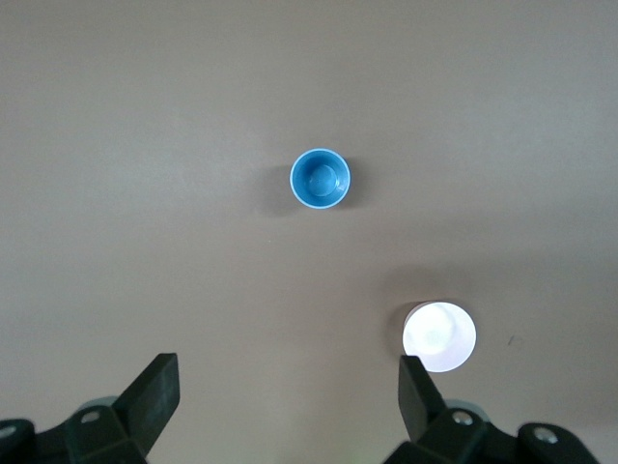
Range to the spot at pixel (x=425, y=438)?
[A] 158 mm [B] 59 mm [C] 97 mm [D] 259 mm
[C]

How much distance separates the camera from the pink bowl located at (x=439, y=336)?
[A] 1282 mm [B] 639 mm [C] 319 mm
[B]

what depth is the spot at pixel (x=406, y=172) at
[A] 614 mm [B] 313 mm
[A]

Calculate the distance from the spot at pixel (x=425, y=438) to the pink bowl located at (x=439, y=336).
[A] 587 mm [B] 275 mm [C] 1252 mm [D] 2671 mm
[A]

